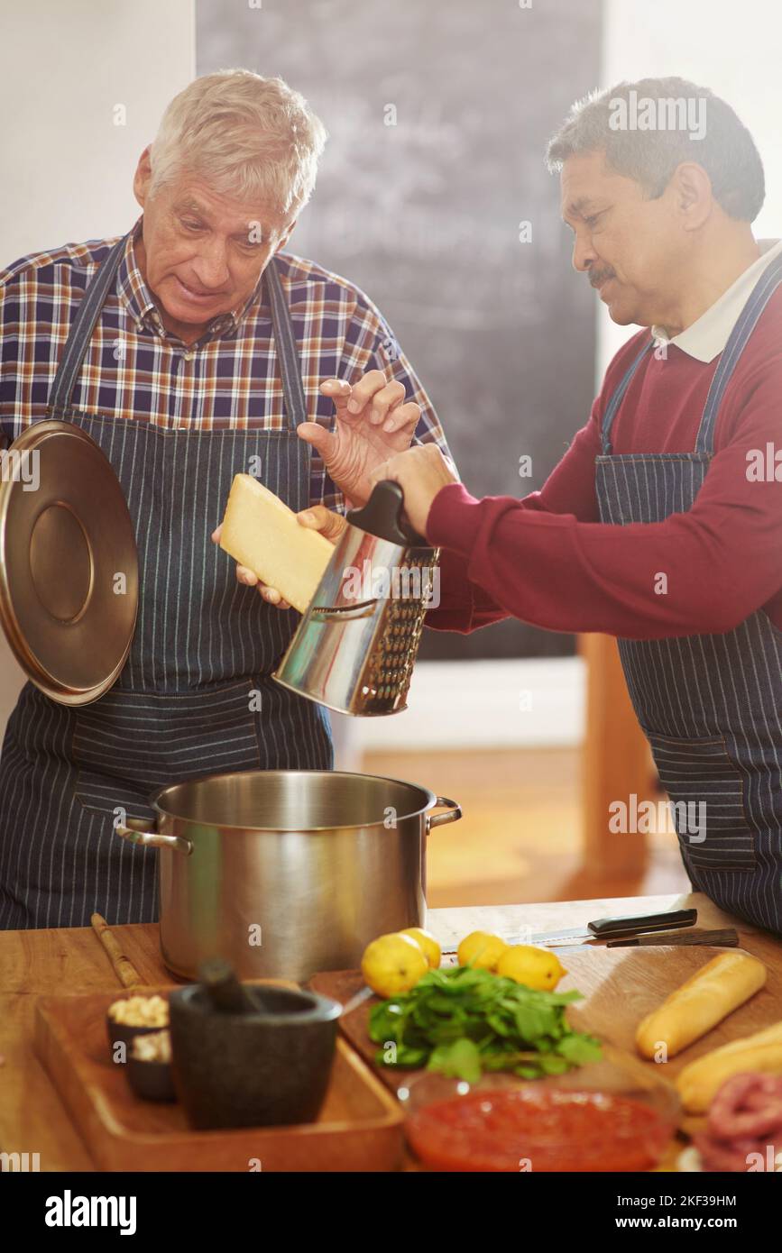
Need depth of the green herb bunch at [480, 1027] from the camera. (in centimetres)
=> 191.6
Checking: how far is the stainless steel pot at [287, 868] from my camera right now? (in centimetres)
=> 206.8
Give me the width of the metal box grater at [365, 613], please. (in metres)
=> 0.118
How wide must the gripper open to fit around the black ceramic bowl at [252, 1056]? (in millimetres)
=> 139
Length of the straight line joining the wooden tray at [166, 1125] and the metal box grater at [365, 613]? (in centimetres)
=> 56.8
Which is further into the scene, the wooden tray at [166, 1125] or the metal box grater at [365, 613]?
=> metal box grater
